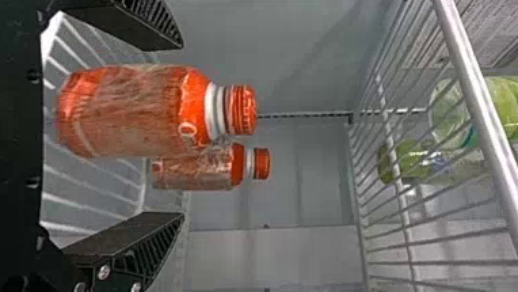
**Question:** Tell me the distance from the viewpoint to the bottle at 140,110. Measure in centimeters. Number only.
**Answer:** 19

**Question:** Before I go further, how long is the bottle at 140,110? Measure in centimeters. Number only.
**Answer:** 13

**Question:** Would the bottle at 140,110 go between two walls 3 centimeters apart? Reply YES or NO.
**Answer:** NO

